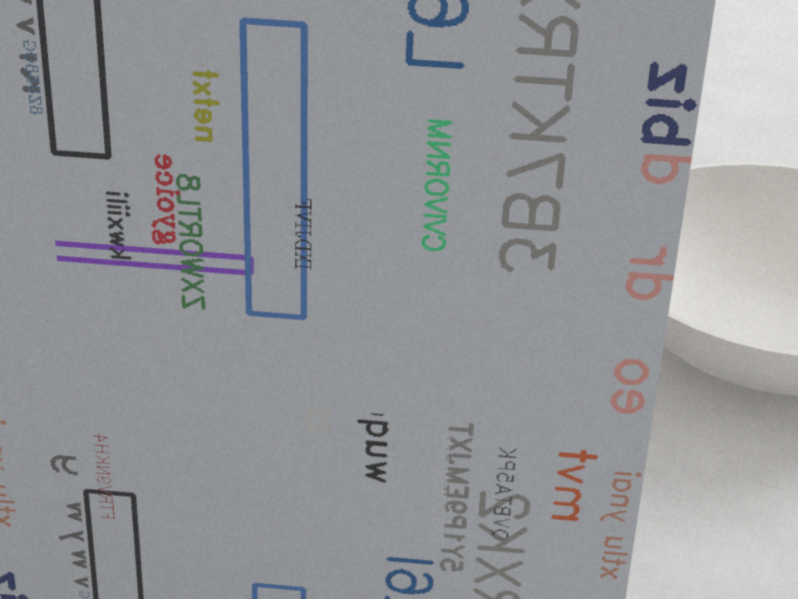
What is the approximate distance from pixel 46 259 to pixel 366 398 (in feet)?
0.31

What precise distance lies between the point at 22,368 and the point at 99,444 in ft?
0.10

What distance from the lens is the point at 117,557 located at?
18.28 inches

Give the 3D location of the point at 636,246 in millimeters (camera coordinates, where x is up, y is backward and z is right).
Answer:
(13, -392, 60)

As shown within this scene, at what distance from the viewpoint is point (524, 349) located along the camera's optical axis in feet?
1.35

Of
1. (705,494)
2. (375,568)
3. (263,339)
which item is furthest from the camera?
(705,494)

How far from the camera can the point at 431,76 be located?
0.37 m

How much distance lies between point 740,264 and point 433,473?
368 mm

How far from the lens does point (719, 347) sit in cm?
63.9

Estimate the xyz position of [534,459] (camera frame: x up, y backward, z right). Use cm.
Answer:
(-4.4, -43.1, 3.8)

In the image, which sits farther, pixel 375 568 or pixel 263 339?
pixel 375 568

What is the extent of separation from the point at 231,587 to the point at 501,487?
91mm

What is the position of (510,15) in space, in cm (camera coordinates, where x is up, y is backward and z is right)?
(6.6, -36.3, 2.6)

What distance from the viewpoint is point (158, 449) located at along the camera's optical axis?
0.44 metres

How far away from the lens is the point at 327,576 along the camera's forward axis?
461 millimetres

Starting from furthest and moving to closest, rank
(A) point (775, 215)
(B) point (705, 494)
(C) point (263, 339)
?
(A) point (775, 215)
(B) point (705, 494)
(C) point (263, 339)

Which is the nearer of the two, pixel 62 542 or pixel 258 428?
pixel 258 428

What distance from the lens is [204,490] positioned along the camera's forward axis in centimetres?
44.7

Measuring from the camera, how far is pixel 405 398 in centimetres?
42.4

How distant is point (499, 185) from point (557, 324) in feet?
0.14

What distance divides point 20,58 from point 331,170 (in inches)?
3.18

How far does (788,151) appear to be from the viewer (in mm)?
891

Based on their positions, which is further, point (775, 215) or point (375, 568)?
point (775, 215)
